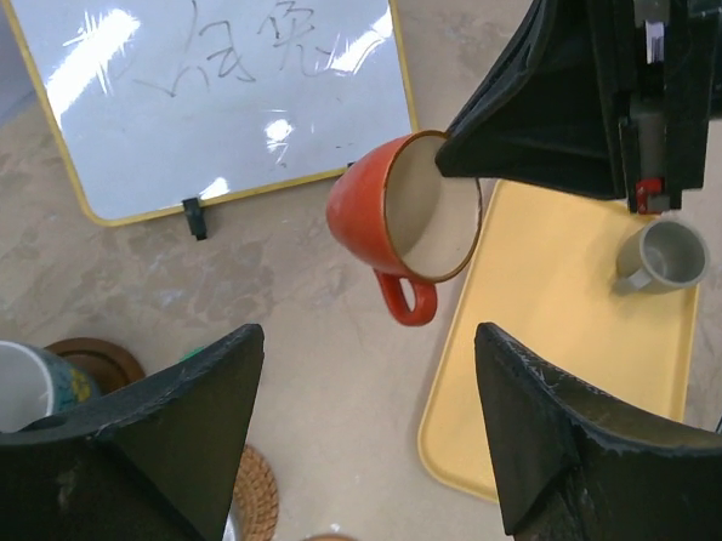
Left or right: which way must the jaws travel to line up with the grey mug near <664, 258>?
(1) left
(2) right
2
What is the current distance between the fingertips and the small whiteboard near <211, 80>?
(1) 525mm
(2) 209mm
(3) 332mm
3
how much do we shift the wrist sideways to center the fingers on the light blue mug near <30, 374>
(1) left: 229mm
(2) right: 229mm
1
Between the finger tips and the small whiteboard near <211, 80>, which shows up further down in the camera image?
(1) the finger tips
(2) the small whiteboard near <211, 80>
1
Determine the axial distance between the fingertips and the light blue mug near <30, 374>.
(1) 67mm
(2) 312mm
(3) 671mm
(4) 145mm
1
